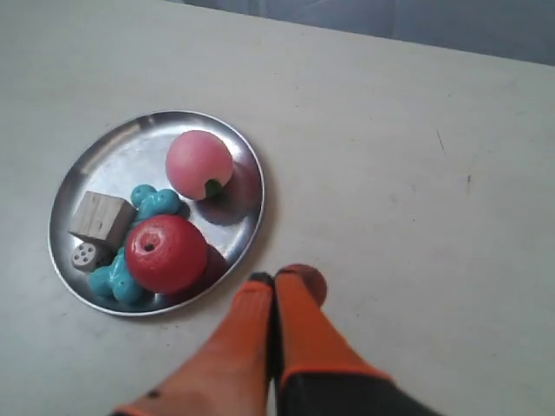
The depth of the surface at column 153, row 75 is 62.2 cm.
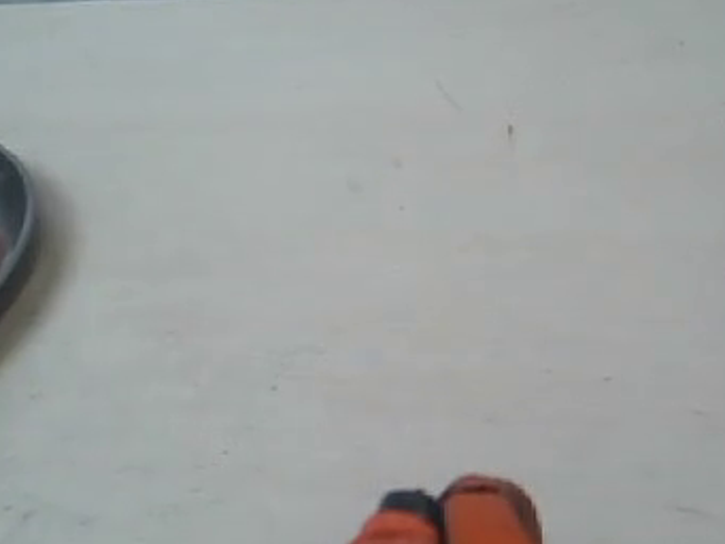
The depth of the surface at column 439, row 279 is 42.9 cm.
